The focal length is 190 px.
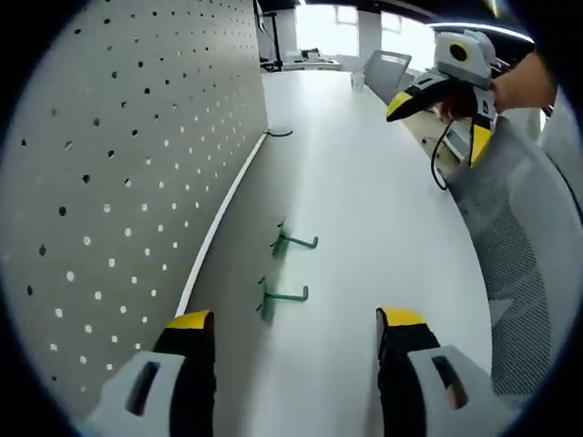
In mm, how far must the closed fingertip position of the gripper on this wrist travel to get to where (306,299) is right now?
51

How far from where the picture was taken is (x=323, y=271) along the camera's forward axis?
0.185 metres

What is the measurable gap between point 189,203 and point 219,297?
0.099 m

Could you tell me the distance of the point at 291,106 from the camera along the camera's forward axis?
0.529 meters

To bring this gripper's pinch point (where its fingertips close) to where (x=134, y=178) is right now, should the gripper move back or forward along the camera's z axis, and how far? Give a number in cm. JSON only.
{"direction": "back", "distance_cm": 2.3}

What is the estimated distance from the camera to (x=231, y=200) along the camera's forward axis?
0.855 feet

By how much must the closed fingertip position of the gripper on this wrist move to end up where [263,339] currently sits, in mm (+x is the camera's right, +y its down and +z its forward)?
(-24, 52, 21)

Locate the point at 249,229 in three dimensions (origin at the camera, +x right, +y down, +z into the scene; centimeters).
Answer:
(-5.3, 0.9, 22.5)

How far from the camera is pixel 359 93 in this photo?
2.168ft

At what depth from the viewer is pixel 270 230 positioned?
8.73 inches

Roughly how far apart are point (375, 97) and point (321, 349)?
0.845 metres

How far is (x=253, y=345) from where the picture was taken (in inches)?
5.59

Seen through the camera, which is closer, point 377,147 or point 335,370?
point 335,370

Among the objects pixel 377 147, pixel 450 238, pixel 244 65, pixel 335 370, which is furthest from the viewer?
pixel 377 147

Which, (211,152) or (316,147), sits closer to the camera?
(211,152)

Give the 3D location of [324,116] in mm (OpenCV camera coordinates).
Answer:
(82, -278, 449)

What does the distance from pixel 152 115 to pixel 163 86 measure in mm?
29

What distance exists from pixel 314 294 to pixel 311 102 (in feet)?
1.978

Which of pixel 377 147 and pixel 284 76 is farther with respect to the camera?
pixel 284 76

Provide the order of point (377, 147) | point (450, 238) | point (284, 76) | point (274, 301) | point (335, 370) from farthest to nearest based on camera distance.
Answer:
point (284, 76), point (377, 147), point (450, 238), point (274, 301), point (335, 370)

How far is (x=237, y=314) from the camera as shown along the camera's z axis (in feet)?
0.528

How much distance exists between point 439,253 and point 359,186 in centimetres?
14.6

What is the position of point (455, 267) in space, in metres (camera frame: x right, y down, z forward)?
(0.196, 0.054, 0.166)

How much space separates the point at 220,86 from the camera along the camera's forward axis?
0.186 meters

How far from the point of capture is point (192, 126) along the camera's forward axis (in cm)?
15.7

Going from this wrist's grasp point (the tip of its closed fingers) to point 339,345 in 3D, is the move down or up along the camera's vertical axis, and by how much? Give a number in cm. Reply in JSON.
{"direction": "down", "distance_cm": 5.5}

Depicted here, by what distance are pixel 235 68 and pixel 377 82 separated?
97.7cm
